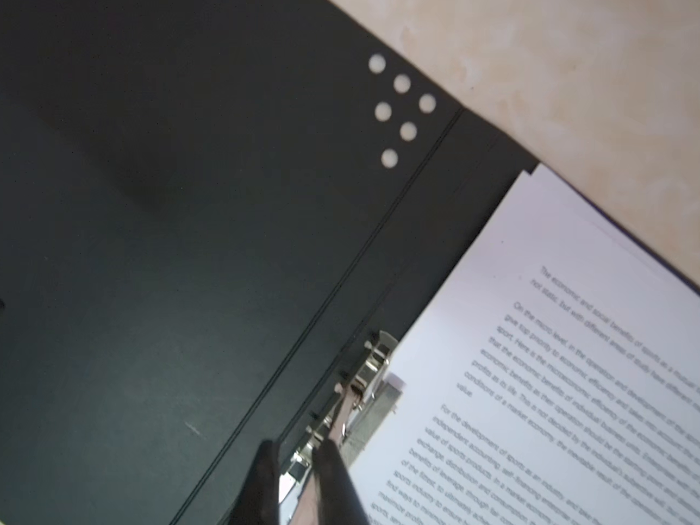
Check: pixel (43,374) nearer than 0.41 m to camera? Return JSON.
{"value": true}
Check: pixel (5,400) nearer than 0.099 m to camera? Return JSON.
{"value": false}
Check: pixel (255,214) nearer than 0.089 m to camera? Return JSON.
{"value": false}
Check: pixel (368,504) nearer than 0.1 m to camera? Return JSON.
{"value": false}
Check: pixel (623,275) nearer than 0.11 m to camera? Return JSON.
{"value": false}
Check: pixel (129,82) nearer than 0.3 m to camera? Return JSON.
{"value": true}
